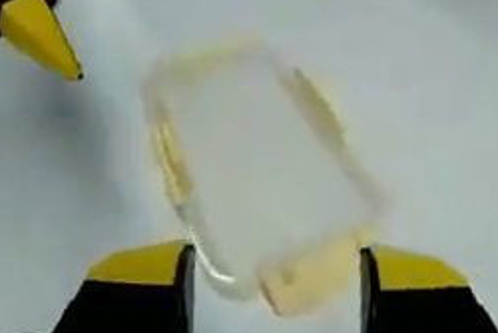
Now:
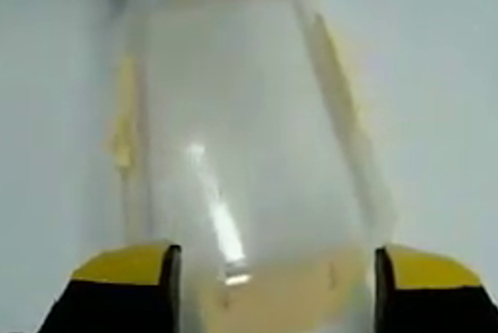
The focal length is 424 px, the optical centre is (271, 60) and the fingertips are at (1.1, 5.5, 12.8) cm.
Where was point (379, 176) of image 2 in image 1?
[370, 175]
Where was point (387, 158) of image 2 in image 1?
[374, 161]
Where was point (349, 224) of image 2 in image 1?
[357, 213]
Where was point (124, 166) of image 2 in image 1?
[180, 204]
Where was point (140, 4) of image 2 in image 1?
[144, 84]
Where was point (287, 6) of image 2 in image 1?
[264, 65]
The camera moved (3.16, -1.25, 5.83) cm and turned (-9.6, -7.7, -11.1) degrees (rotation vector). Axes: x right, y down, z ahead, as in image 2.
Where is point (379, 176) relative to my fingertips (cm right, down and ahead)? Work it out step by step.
Match in image 1: (370, 175)
Lens distortion: small
With the camera's turn undone = (370, 175) rotated by (9.6, 7.7, 11.1) degrees = (410, 127)
Parallax in y = 127 − 176 = -49 px
Pixels from centre = 127 − 60 = 67 px
Depth = (focal length × move down − pixels from centre × move ahead) / parallax = (424 × (-1.25) − 67 × 5.83) / (-49) = (-530 − 390.61) / (-49) = -920.61 / (-49) = 18.8 cm
Right of the camera ≈ 5.1 cm
Down from the camera ≈ 5.4 cm
Offset = (right, down, depth) − fingertips = (5.1, 5.4, 18.8) − (1.1, 5.5, 12.8) = (4.0, -0.1, 6.0) cm
Is that point where the fingertips would close? no
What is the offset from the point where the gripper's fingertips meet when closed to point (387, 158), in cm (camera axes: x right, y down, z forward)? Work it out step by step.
Match in image 1: (374, 161)
Lens distortion: small
With the camera's turn undone = (374, 161) rotated by (9.6, 7.7, 11.1) degrees = (417, 114)
Parallax in y = 114 − 158 = -44 px
Pixels from centre = 114 − 60 = 54 px
Depth = (focal length × move down − pixels from centre × move ahead) / parallax = (424 × (-1.25) − 54 × 5.83) / (-44) = (-530 − 314.82) / (-44) = -844.82 / (-44) = 19.2 cm
Right of the camera ≈ 5.5 cm
Down from the camera ≈ 4.6 cm
Offset = (right, down, depth) − fingertips = (5.5, 4.6, 19.2) − (1.1, 5.5, 12.8) = (4.4, -0.9, 6.4) cm
Is that point where the fingertips would close? no
